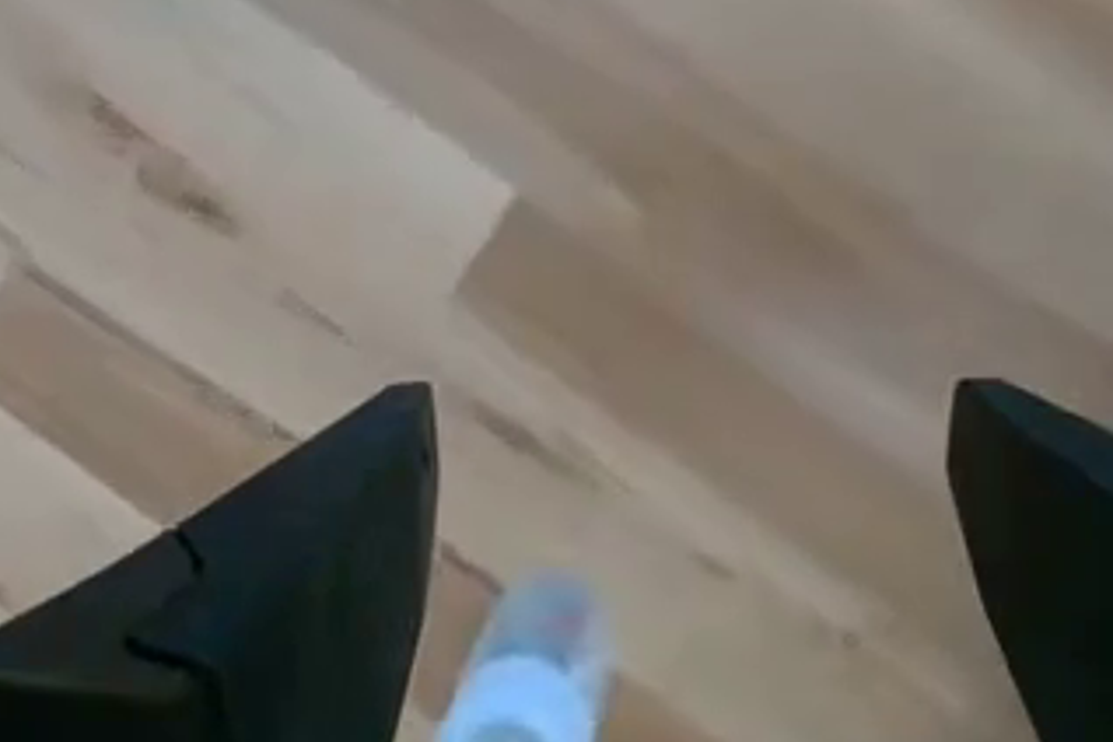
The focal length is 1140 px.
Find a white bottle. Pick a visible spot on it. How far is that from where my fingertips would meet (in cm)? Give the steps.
Where the fingertips would meet: pixel (714, 424), depth ~ 10.9 cm
White bottle: pixel (516, 740), depth ~ 24.0 cm
Ahead = object depth - fingertip depth = 24.0 - 10.9 = 13.1 cm
Right of the fingertips ~ -2.9 cm
Down from the fingertips ~ 9.0 cm
Distance = sqrt(ahead**2 + right**2 + down**2) = sqrt(13.1**2 + (-2.9)**2 + 9.0**2) = 16.2 cm
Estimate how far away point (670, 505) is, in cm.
29.2
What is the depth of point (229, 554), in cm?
7.0
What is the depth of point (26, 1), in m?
0.294
